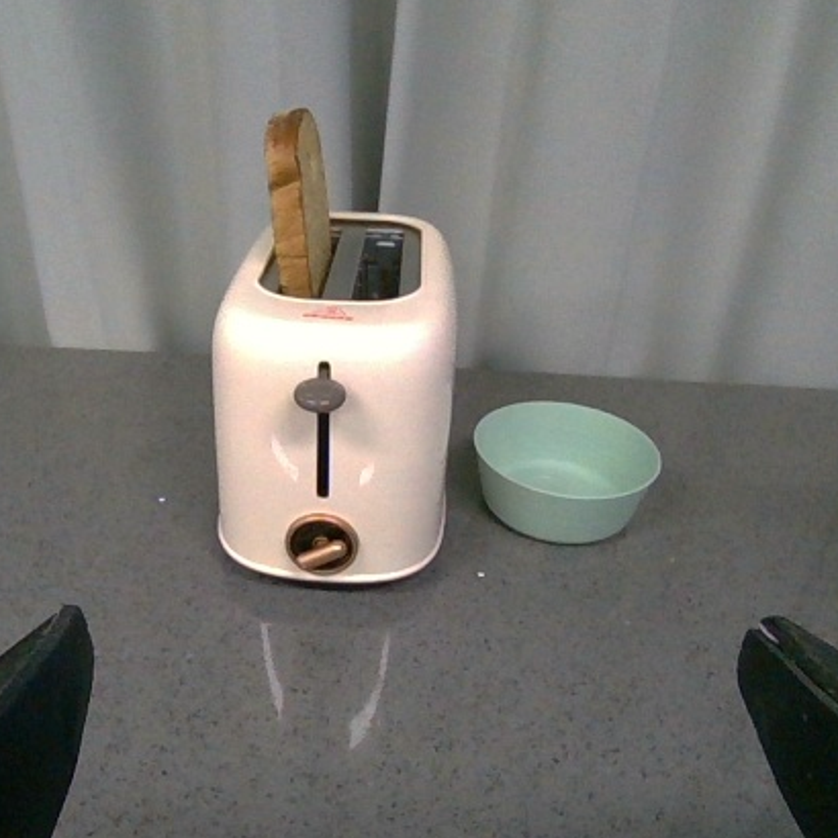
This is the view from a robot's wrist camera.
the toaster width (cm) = 12.2
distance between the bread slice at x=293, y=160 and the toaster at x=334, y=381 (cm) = 12.5
